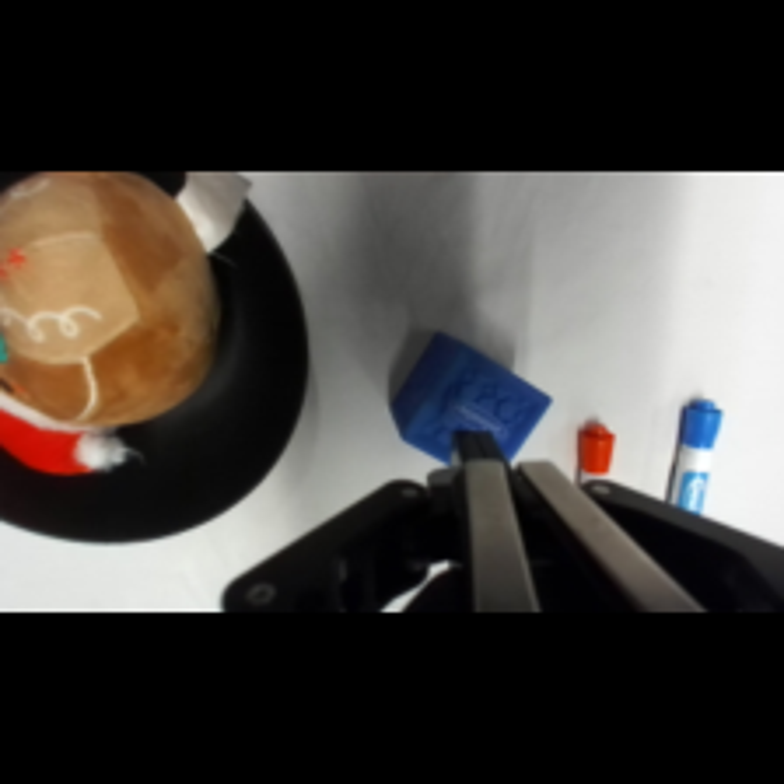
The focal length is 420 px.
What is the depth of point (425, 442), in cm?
20.9
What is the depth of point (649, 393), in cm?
27.1
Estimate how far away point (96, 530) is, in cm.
19.4
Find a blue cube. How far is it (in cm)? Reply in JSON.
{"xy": [453, 386], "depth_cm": 20.5}
